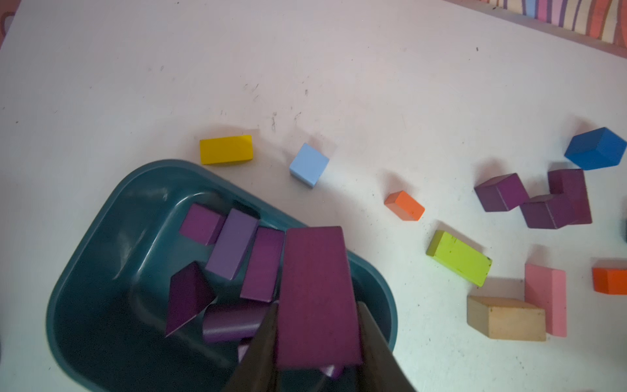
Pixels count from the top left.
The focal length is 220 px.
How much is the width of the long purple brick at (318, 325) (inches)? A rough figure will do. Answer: 1 in
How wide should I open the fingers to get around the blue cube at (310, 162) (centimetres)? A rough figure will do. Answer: 3 cm
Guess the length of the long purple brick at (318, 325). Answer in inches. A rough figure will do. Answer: 2 in
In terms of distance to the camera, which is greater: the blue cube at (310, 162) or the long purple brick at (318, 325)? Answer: the blue cube
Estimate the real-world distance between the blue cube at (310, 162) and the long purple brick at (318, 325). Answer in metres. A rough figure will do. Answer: 0.16 m
